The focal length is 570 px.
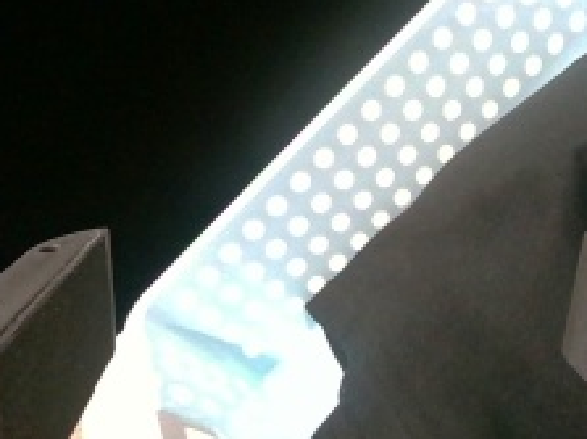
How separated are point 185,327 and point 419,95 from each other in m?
0.154

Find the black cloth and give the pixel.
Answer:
(580, 245)

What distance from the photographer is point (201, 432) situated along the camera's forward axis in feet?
0.711

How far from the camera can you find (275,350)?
29.3 cm

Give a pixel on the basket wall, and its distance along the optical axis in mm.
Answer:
(346,193), 273 mm

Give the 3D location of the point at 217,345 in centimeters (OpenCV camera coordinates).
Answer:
(-3.7, 6.1, 27.5)

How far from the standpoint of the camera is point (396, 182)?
0.917 ft

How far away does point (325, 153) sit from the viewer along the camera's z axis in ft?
0.856

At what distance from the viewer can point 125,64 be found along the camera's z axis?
0.885 m

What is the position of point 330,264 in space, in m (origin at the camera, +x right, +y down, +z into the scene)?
(0.018, 0.022, 0.284)

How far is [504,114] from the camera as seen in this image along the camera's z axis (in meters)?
0.285

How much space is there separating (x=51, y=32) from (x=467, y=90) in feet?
2.416

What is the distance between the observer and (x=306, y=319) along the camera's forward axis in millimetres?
292

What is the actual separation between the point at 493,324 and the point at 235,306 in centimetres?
13.1

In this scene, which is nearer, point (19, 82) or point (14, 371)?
point (14, 371)

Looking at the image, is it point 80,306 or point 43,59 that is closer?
point 80,306

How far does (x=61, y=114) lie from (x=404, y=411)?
84.8 cm

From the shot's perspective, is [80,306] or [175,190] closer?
[80,306]

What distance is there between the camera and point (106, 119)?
919 mm
